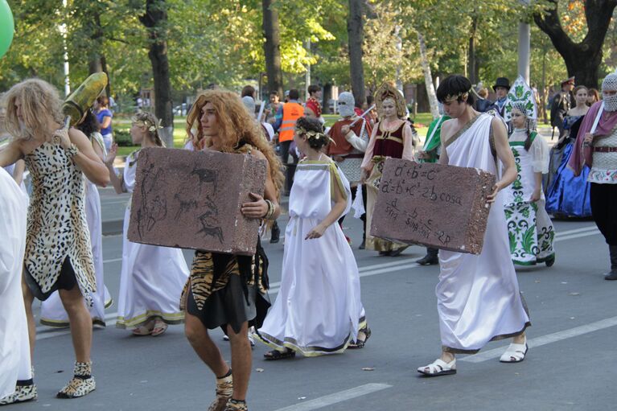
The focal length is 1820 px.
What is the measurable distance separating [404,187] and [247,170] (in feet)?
8.19

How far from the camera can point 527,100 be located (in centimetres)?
1890

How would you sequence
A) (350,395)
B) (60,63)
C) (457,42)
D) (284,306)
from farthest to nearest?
1. (457,42)
2. (60,63)
3. (284,306)
4. (350,395)

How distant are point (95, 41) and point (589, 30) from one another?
12.7m

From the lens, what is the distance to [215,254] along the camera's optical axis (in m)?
9.27

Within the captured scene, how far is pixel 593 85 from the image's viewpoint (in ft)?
150

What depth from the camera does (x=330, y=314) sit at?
42.1 feet

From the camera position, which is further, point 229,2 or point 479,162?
point 229,2

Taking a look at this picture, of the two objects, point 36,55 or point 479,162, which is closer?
point 479,162

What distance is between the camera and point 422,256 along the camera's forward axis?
2113 cm

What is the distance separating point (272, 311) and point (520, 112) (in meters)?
6.56

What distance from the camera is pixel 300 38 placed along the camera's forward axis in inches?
2472

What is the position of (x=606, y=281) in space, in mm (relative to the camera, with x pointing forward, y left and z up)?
(17610, -2877, -731)

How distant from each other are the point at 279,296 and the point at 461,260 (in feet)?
6.13

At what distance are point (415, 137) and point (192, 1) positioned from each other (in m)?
43.9

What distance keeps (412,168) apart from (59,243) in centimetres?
218

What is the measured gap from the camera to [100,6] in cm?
4018

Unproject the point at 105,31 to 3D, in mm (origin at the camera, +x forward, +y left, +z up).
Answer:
(41510, 4618, 3959)

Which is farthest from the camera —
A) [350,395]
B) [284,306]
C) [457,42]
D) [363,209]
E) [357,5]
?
[457,42]

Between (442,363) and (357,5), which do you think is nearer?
(442,363)

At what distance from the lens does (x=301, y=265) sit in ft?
42.7

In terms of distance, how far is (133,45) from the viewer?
145 ft

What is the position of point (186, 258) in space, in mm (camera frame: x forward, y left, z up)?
(22016, 1477, -642)
